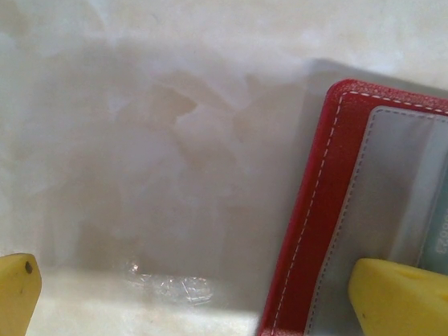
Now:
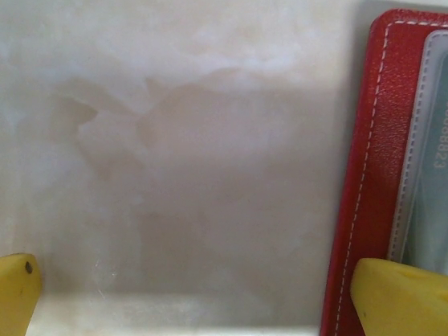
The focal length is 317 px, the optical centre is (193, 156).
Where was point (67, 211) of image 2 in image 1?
[157, 197]
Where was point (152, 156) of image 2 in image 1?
[245, 151]
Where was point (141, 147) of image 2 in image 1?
[235, 142]
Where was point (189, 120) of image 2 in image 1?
[285, 119]
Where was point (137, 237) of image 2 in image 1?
[221, 228]
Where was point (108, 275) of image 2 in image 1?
[189, 262]
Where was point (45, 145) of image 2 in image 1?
[142, 133]
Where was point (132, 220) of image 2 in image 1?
[219, 211]
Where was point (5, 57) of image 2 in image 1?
[113, 46]
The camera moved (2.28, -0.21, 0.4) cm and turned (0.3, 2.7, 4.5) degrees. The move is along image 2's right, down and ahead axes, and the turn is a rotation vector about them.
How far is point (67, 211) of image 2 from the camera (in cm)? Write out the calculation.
Same point in image 1: (157, 197)
Lens distortion: small
Corrected for the turn = (157, 197) rotated by (-0.3, -2.7, -4.5) degrees = (145, 202)
Shift in x = 145 - 67 = 78 px
Pixels from centre = 145 - 193 = -48 px
Depth = (focal length * move right - pixels from centre * move ahead) / shift = (317 * 2.28 - (-48) * 0.4) / 78 = (722.76 - (-19.2)) / 78 = 741.96 / 78 = 9.5 cm
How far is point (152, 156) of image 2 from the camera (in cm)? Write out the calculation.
Same point in image 1: (245, 151)
Lens distortion: small
Corrected for the turn = (245, 151) rotated by (-0.3, -2.7, -4.5) degrees = (229, 149)
Shift in x = 229 - 152 = 77 px
Pixels from centre = 229 - 193 = 36 px
Depth = (focal length * move right - pixels from centre * move ahead) / shift = (317 * 2.28 - 36 * 0.4) / 77 = (722.76 - 14.4) / 77 = 708.36 / 77 = 9.2 cm
